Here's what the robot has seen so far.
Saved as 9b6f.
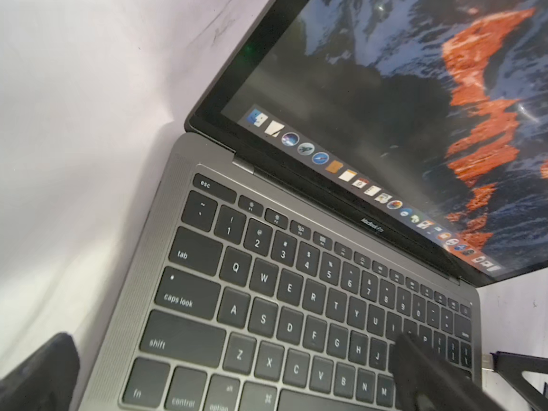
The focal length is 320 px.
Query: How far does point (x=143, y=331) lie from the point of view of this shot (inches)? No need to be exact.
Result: approximately 6 inches
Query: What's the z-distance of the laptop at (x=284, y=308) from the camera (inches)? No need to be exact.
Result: approximately 7 inches
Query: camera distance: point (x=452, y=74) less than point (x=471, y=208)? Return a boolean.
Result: true
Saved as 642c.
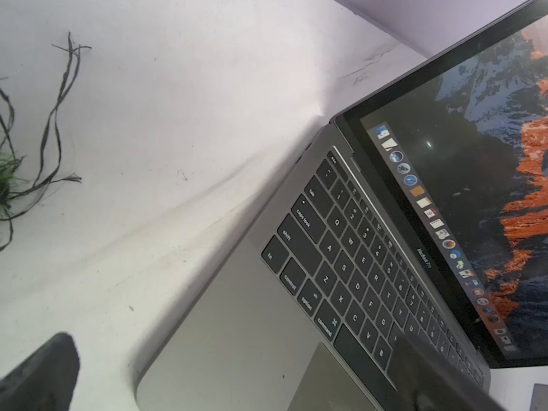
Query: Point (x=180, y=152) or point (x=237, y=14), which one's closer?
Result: point (x=180, y=152)
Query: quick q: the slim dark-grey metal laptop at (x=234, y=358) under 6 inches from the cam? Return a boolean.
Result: false
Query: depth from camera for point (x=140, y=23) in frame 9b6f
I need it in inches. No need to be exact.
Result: approximately 6 inches
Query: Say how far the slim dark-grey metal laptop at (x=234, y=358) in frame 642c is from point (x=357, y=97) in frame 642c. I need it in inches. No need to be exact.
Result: approximately 9 inches
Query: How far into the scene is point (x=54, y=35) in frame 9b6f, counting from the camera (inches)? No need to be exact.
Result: approximately 5 inches
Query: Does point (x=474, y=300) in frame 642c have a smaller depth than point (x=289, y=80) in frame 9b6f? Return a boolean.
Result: false
